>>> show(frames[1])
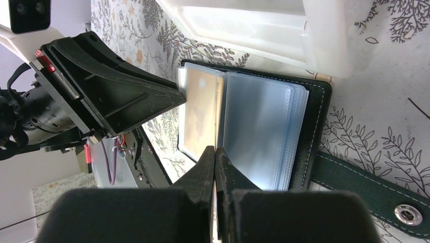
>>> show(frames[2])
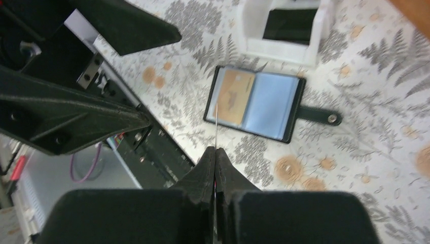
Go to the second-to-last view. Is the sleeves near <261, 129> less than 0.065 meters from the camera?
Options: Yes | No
No
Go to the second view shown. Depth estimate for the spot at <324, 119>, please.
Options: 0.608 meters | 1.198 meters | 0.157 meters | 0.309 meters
0.309 meters
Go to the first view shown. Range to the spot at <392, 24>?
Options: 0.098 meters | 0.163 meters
0.098 meters
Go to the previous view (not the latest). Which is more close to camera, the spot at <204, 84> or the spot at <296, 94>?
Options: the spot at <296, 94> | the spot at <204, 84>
the spot at <296, 94>
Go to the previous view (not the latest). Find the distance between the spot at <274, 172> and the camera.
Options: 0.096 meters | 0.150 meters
0.150 meters
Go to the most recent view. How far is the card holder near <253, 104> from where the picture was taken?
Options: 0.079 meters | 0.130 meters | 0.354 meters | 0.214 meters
0.354 meters
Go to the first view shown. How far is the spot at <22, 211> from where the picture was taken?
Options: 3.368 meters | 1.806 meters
1.806 meters
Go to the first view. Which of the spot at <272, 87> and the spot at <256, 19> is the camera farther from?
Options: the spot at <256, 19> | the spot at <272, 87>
the spot at <272, 87>
